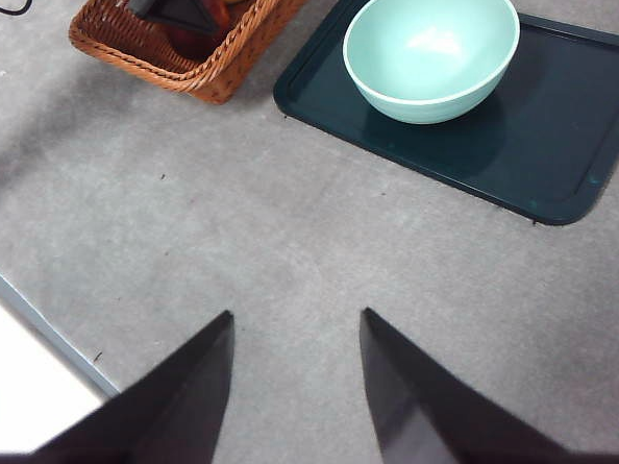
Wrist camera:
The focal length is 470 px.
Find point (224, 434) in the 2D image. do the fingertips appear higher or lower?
In the 2D image, the fingertips appear higher than point (224, 434).

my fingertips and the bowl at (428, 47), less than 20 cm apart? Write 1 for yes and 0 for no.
0

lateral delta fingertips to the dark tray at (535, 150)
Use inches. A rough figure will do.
I'd say 7 in right.

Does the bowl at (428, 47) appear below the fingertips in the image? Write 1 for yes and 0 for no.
0.

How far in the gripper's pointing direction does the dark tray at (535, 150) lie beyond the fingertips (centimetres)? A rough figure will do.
Estimated 22 cm.

